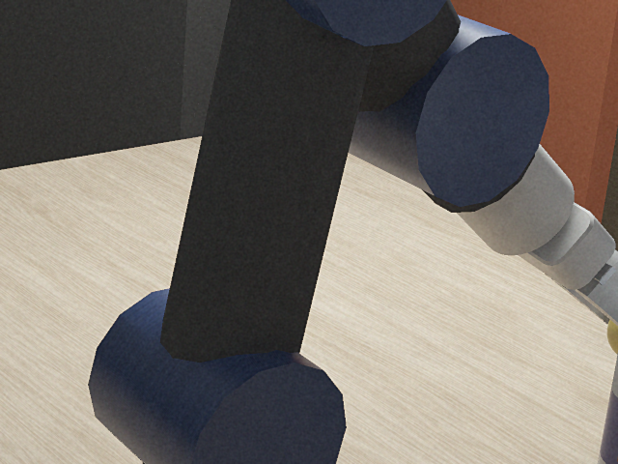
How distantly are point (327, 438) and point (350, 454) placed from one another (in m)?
0.26

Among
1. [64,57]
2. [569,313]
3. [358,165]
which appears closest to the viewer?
[569,313]

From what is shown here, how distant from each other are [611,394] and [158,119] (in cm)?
127.5

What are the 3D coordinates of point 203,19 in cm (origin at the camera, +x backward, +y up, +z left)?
(-204.1, 30.1, 15.0)

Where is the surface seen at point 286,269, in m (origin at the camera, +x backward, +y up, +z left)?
(-0.768, -0.020, 0.012)

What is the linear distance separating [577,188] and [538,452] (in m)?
1.52

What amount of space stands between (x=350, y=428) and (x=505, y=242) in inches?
9.84

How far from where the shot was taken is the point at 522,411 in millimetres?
1154

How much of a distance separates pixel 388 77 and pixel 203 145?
0.11 m

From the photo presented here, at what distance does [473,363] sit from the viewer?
1.23 meters

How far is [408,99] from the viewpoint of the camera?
31.74 inches

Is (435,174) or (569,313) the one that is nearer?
(435,174)

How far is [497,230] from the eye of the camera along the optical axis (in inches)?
35.96

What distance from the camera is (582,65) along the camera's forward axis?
2.51 meters

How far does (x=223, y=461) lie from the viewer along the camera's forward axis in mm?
767

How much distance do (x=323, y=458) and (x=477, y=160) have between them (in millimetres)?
194

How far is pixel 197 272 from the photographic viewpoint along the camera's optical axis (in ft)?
2.54

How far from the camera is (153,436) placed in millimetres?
783

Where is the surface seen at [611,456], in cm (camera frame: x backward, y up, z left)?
(-94.8, -14.8, -20.0)

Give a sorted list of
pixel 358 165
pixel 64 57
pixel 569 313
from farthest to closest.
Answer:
pixel 64 57 > pixel 358 165 > pixel 569 313

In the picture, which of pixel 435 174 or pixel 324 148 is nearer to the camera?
pixel 324 148

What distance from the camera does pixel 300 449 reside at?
31.44 inches

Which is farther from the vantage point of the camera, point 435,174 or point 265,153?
point 435,174
